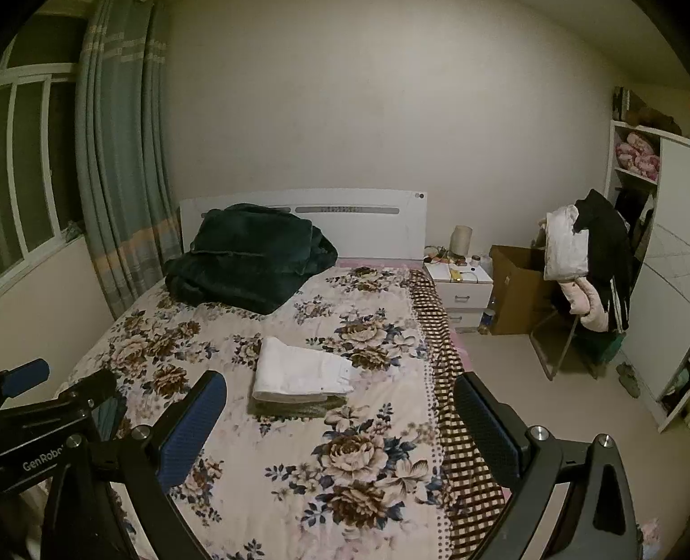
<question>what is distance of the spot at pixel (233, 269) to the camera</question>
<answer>135 centimetres</answer>
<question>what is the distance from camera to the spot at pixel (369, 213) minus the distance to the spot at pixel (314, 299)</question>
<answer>42 centimetres</answer>
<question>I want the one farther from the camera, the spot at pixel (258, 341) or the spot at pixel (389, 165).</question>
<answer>the spot at pixel (389, 165)</answer>
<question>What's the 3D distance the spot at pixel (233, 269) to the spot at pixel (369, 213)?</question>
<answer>93 centimetres</answer>
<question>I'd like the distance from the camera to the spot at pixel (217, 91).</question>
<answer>151 centimetres</answer>
